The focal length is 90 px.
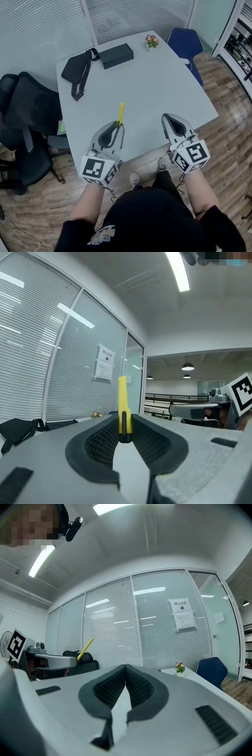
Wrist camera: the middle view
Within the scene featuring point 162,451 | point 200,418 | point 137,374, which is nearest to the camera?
point 162,451

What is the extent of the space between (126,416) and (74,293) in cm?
140.0

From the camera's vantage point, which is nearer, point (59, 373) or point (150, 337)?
point (59, 373)

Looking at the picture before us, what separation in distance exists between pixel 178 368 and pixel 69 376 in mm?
5520

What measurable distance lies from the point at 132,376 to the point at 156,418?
6.144 ft

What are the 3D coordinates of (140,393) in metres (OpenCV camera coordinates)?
(0.350, 0.398, 2.280)

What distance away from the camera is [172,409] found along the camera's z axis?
0.19 meters

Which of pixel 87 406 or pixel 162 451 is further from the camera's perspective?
pixel 87 406

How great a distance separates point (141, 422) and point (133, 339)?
2121mm

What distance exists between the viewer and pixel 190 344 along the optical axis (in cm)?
189.6

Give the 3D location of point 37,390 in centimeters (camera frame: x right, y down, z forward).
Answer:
(-74.6, 12.5, 59.4)

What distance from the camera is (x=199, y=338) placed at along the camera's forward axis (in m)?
1.76

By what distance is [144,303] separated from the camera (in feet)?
6.63

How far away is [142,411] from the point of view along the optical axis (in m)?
2.27

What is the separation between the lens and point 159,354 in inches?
91.38

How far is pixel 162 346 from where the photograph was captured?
7.572ft

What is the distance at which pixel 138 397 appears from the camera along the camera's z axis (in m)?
2.23

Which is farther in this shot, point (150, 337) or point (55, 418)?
point (150, 337)

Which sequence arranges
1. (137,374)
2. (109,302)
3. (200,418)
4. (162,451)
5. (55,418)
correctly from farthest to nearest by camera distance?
(137,374), (109,302), (55,418), (200,418), (162,451)

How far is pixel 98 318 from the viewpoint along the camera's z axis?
3.673ft

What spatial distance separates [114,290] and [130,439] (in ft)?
7.10

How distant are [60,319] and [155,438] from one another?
1134mm

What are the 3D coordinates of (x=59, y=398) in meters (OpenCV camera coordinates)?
(-0.639, 0.214, 0.775)
